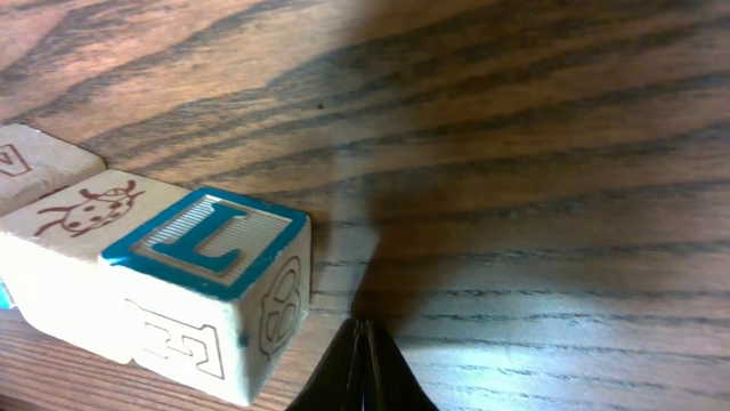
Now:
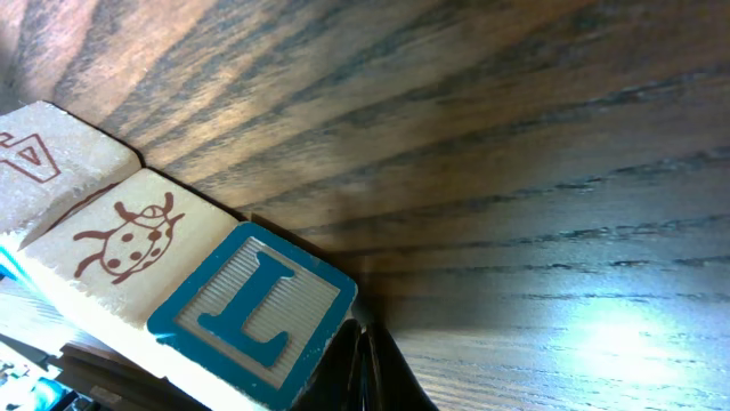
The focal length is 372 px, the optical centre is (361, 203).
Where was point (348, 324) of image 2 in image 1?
on the gripper
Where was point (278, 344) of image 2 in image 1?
moved
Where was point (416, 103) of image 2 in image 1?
[285, 199]
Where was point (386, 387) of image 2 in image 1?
on the gripper
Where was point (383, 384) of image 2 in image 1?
on the gripper
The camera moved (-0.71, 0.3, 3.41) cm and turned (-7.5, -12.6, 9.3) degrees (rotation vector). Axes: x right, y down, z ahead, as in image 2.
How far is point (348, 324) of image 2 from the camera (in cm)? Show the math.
Same point in image 1: it moves with the camera, so can't triangulate
Depth ≈ 8.7 cm
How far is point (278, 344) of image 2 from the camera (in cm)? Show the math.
Same point in image 1: it moved, so can't triangulate
Depth ≈ 6.9 cm
